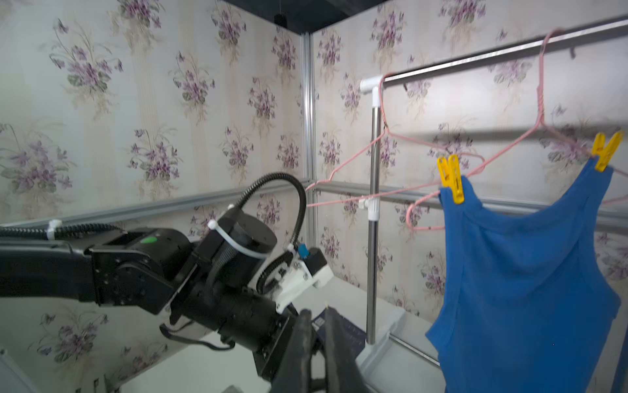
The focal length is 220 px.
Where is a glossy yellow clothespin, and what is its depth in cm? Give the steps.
Pixel: (448, 164)
Endpoints: (447, 159), (456, 203)
Size in the image = √((456 − 447)² + (203 − 159)²) = 45 px
True size ≈ 5.3 cm
Depth = focal length × true size ÷ size in the image = 220 × 5.3 ÷ 45 = 25.9 cm
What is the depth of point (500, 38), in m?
0.540
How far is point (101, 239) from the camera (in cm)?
23.8
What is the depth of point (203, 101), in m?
0.659
